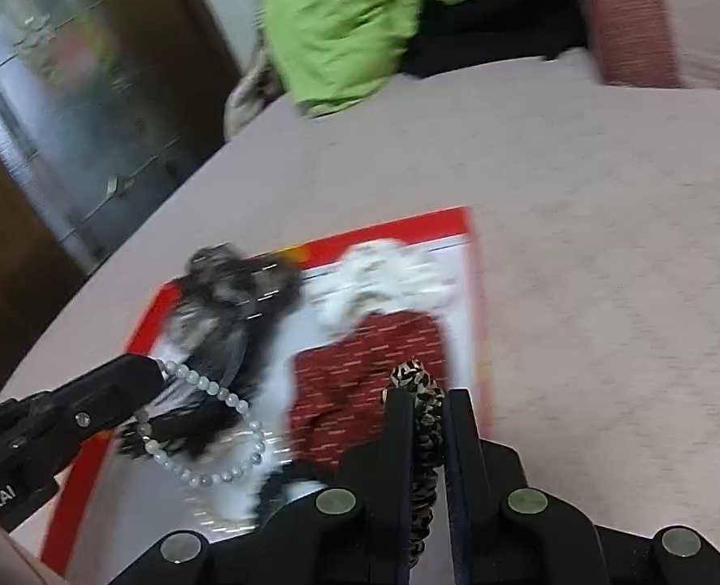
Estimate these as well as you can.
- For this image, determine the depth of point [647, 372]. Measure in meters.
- Approximately 0.211 meters
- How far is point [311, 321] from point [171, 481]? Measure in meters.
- Approximately 0.138 meters
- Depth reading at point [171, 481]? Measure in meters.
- Approximately 0.268 meters
